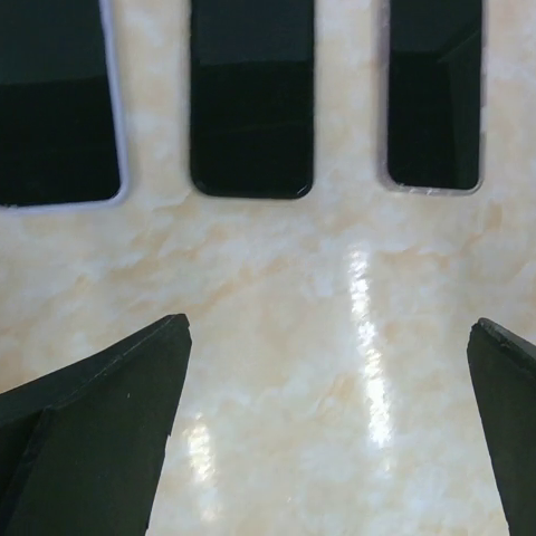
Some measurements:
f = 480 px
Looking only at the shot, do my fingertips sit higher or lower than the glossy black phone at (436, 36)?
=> lower
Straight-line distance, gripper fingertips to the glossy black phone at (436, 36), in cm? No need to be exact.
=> 27
